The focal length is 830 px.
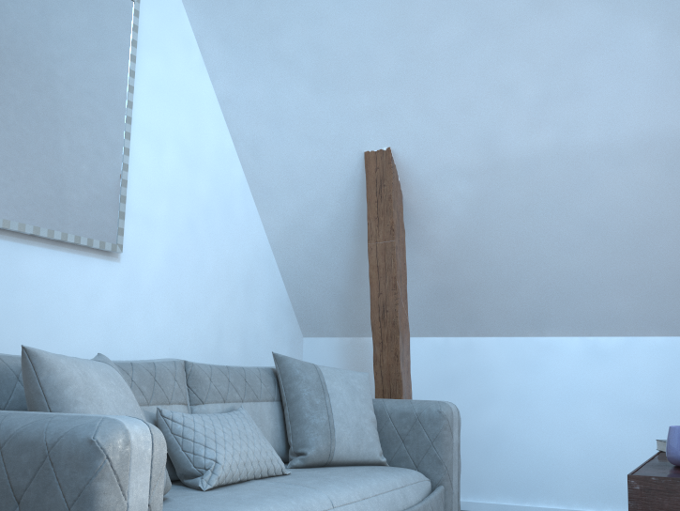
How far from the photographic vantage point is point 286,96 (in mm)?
4289

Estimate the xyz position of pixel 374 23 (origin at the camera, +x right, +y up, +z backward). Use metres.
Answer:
(0.16, 1.09, -3.90)

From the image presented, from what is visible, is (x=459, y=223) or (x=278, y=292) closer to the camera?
(x=459, y=223)

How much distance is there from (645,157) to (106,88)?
8.00ft

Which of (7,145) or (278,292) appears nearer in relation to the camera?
(7,145)

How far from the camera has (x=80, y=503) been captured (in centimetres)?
174

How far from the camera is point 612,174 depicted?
3.88 metres

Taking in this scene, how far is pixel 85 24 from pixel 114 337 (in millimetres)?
1337

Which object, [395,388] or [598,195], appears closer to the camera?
[598,195]

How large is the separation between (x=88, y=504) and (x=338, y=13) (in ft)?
9.18

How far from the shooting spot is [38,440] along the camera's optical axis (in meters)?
1.82

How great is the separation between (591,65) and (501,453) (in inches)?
84.6

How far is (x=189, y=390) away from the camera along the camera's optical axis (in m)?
3.15

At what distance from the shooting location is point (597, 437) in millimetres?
4338

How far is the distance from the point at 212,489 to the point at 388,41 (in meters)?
2.23

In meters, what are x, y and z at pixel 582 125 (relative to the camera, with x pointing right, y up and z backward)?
(1.13, 0.60, -3.80)

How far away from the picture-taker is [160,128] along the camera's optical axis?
13.2 ft

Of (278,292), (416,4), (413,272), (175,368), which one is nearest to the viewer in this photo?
(175,368)

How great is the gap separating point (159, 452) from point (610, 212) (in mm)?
2774

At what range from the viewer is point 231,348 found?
4.48m

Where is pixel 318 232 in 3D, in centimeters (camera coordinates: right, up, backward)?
(-12, 13, -470)

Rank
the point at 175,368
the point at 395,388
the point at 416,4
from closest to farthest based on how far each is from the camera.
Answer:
the point at 175,368 < the point at 416,4 < the point at 395,388

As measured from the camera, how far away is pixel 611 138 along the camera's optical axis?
12.4 ft
